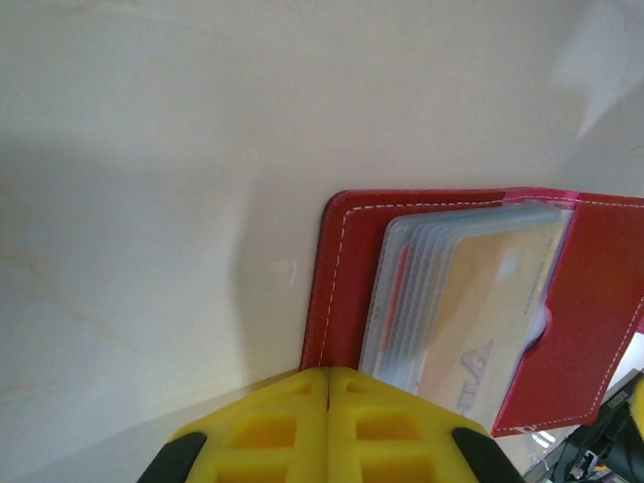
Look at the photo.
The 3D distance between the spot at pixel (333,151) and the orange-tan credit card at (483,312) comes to 6 centimetres.
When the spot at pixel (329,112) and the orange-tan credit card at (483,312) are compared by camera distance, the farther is the orange-tan credit card at (483,312).
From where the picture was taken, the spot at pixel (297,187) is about 7 centimetres away.
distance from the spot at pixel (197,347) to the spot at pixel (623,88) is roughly 16 centimetres
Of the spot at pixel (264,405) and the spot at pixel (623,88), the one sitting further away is the spot at pixel (623,88).
